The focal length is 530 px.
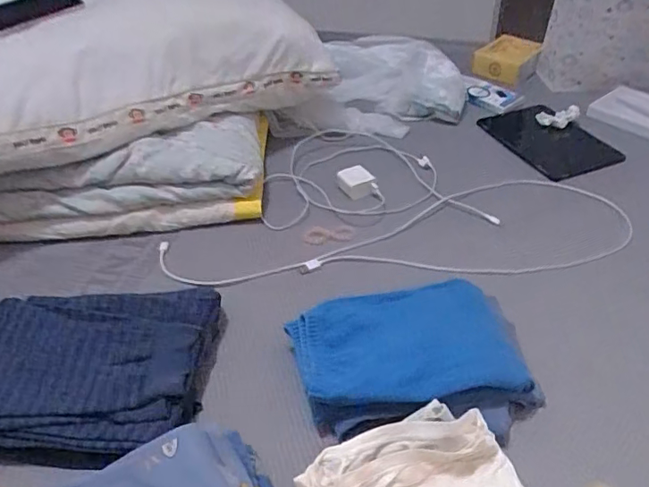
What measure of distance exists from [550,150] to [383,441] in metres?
0.85

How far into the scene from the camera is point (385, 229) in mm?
840

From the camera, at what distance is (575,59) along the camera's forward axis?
3.684 ft

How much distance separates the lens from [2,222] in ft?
2.74

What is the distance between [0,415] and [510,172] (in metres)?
0.97

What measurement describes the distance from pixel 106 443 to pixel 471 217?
593 millimetres

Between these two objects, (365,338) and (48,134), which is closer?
(365,338)

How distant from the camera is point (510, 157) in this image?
3.672 ft

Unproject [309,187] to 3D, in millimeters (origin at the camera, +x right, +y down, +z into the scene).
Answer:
(-24, -100, 965)

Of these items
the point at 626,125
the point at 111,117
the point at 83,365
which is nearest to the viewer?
the point at 83,365

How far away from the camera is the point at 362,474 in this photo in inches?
18.21

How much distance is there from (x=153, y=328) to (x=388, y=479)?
32.2cm

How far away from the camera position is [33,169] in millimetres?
807

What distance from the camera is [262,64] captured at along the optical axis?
91.1 centimetres

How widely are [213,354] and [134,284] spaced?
245 mm

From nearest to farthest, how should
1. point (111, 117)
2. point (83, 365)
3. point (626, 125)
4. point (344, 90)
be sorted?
point (83, 365), point (111, 117), point (626, 125), point (344, 90)

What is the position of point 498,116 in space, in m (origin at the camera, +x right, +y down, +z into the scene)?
(0.376, -0.272, 1.124)

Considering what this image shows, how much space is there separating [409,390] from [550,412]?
0.32 m

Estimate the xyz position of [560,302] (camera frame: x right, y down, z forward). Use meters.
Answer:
(0.354, 0.087, 0.762)

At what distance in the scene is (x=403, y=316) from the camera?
0.64 meters

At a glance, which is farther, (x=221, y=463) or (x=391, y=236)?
(x=391, y=236)

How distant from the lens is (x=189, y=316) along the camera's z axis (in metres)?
0.64

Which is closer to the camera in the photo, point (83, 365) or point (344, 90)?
point (83, 365)
